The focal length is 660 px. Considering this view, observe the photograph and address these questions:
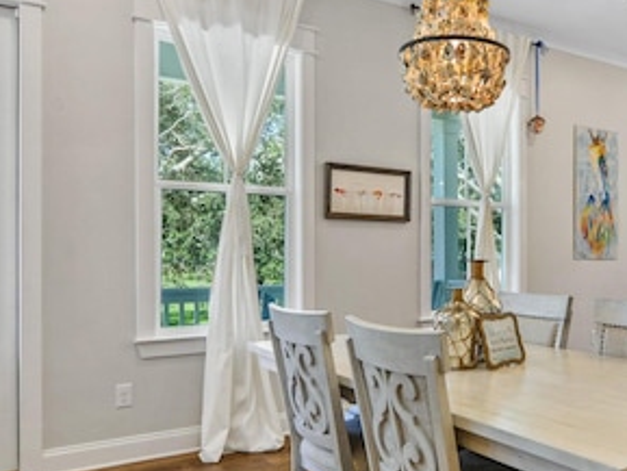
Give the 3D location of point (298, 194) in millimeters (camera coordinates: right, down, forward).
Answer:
(-63, -237, 3989)

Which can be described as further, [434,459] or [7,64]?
[7,64]

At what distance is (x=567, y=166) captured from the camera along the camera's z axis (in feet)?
16.5

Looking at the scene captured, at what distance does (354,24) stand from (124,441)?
8.89ft

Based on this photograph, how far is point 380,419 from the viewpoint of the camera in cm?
173

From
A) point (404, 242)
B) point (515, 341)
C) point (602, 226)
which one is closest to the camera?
point (515, 341)

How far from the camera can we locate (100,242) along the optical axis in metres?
3.57

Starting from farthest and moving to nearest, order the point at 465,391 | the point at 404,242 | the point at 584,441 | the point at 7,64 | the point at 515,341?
1. the point at 404,242
2. the point at 7,64
3. the point at 515,341
4. the point at 465,391
5. the point at 584,441

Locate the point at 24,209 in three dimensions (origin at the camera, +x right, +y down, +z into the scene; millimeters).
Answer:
(-1286, -111, 3400)

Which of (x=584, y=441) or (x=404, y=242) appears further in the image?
(x=404, y=242)

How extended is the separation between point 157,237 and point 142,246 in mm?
89

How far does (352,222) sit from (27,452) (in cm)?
205

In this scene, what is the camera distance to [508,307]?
291 cm

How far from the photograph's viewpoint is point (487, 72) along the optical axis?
206 cm

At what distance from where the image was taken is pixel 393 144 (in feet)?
14.0

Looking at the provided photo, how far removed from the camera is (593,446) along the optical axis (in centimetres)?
131

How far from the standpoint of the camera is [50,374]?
3.45 metres

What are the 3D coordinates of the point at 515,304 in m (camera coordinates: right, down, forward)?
(0.92, 0.31, 2.87)

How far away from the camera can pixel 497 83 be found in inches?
83.7

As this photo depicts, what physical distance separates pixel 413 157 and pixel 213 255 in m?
1.42

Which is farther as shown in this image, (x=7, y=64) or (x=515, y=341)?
(x=7, y=64)

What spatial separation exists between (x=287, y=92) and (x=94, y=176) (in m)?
1.18

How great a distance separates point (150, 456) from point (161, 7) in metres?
2.31
